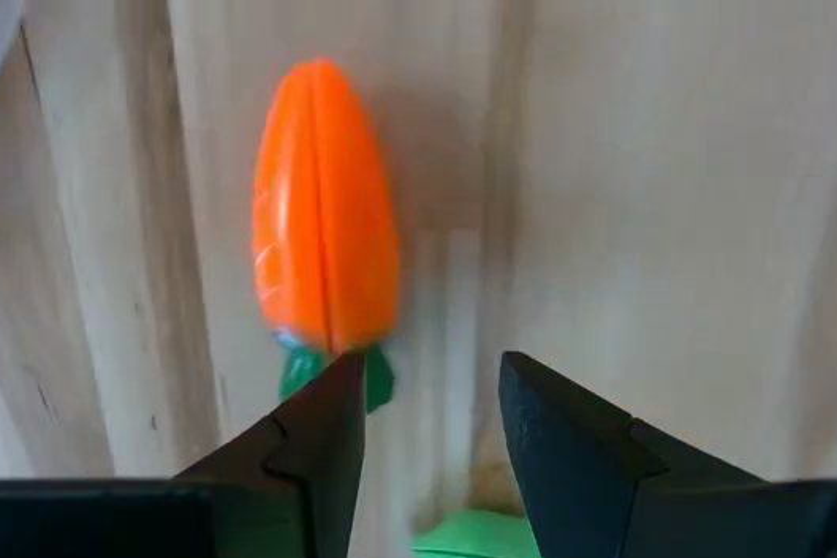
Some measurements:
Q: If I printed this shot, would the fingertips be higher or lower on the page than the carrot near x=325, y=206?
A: lower
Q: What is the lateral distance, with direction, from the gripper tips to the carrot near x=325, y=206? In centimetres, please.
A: left 2.6 centimeters
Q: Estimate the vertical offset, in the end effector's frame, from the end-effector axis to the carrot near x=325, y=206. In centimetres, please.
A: up 3.4 centimeters
